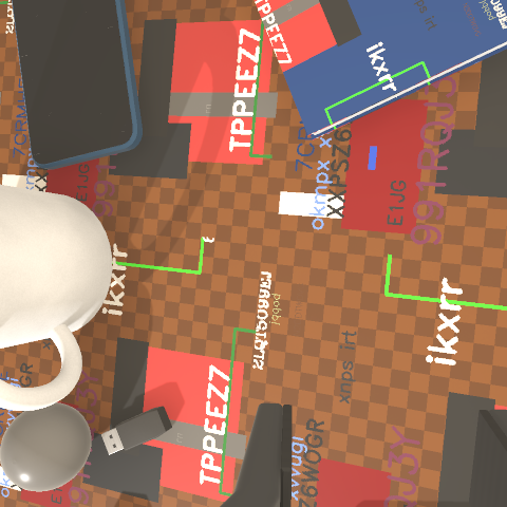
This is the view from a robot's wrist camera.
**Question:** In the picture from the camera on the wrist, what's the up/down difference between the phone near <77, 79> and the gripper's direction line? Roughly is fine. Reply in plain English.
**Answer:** In the gripper's own frame, the phone near <77, 79>'s up/down displacement from the approach line is 9 cm up.

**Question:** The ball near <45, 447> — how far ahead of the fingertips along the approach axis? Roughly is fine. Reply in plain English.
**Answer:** Moving straight along its axis, the tool tip reaches the level of the ball near <45, 447> after 13 cm.

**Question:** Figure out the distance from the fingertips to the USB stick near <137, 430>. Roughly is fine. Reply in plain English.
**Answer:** The separation between the fingertips and the USB stick near <137, 430> measures 20 cm.

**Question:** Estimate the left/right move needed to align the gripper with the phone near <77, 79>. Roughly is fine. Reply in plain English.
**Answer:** The TCP must translate sideways to align with the phone near <77, 79>, by 14 cm to the left.

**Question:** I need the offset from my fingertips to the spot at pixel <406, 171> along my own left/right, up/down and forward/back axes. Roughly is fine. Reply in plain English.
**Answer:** In gripper coordinates, the offset from the fingertips to the spot at pixel <406, 171> is 4 cm to the right, 5 cm up and 16 cm forward.

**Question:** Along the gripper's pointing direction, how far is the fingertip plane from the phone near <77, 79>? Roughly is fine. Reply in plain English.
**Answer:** Along the tool axis, the phone near <77, 79> sits beyond the tool tip by 21 cm.

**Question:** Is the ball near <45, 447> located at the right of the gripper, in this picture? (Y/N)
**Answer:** N

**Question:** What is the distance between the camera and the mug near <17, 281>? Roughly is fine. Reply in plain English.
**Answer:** The mug near <17, 281> lies at roughly 22 cm from the camera.

